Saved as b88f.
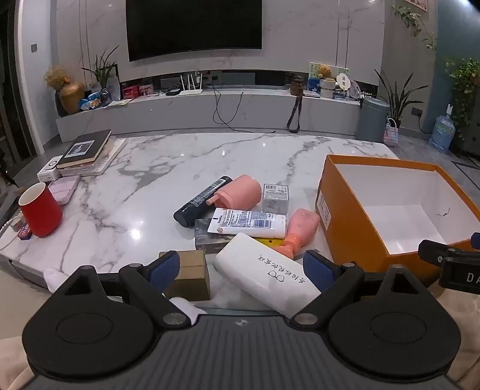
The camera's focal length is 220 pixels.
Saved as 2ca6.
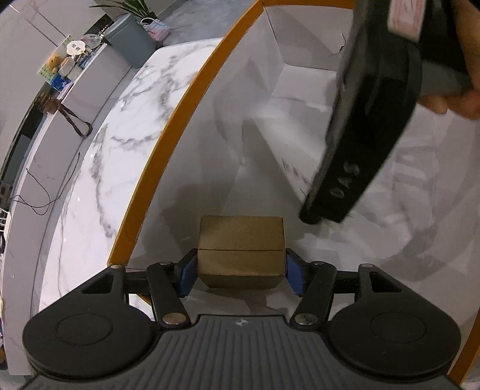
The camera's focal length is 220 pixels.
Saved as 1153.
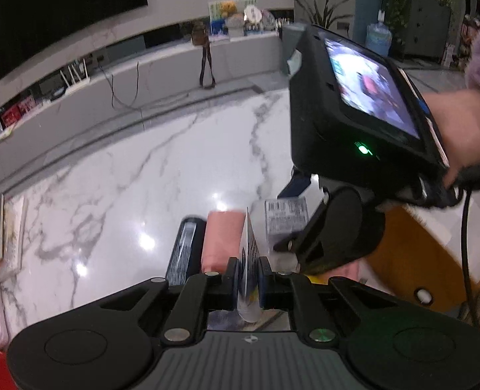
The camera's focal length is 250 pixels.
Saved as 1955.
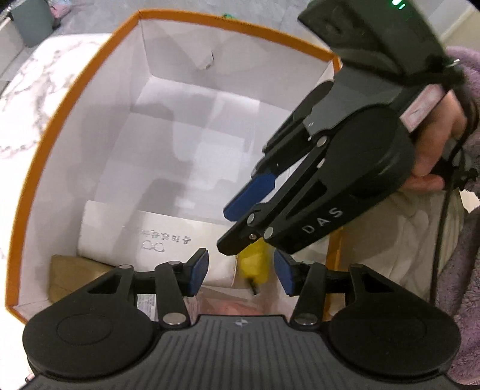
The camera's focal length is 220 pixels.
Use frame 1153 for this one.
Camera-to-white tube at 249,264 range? 12.8 cm
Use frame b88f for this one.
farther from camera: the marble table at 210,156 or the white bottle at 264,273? the marble table
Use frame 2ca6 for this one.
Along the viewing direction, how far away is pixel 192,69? 34.4 cm
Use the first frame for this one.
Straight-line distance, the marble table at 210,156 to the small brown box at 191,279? 40.2 cm
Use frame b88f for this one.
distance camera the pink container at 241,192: 37.3 cm
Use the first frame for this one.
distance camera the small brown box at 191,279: 23.5 cm
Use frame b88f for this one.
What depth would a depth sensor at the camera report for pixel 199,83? 176.3 cm
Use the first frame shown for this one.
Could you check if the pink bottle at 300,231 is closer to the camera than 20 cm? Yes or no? no
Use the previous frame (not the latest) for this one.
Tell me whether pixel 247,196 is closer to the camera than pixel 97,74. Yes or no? yes
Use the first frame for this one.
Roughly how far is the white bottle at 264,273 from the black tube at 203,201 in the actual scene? 18.3 cm
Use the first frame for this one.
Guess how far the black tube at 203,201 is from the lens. 38.3 cm
